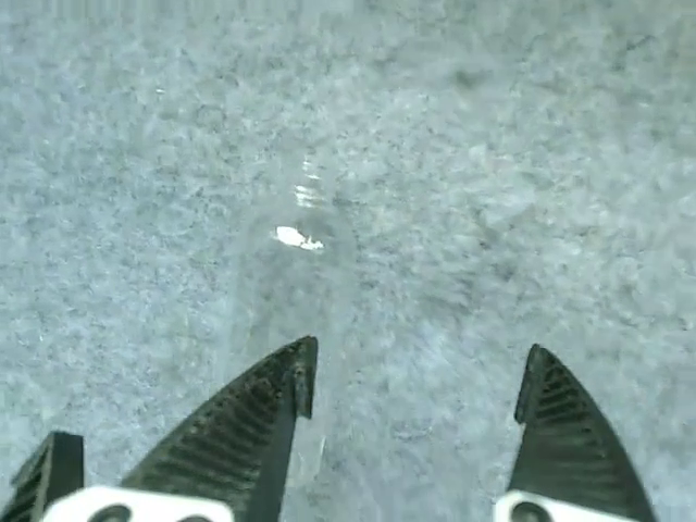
Question: Is the spot at pixel <162, 102> set back farther from the camera than the spot at pixel <676, 213>?
Answer: yes

Question: What is the direct line distance between the bottle located at <288, 273> and the spot at pixel <162, 102>, in centimetres? Leave out the unit.
Answer: 8.6

Question: How far is the bottle located at <288, 273> from where the picture was taken, in centimetres? Leave out the unit.
Answer: 19.5

Question: Next, the distance between the spot at pixel <213, 157> and the spot at pixel <446, 485>. Report lengths in centimetres. Leave out the unit.
Answer: 15.8

Question: The spot at pixel <676, 213> to the spot at pixel <409, 70>, how far, in centimetres? Leave out the unit.
Answer: 10.6

